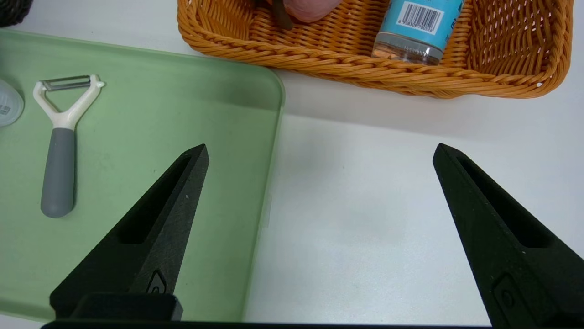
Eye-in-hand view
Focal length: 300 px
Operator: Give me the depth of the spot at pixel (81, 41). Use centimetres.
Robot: Measured from the camera, the spot at pixel (81, 41) is 31.3 cm away.
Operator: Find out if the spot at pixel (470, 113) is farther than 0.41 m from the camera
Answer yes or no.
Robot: no
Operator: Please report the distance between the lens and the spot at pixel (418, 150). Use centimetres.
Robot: Seen from the camera, the spot at pixel (418, 150) lies at a depth of 29.2 cm.
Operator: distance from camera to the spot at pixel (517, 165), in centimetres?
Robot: The distance between the lens and the spot at pixel (517, 165) is 28.6 cm.
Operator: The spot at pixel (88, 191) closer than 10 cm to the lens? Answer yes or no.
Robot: no
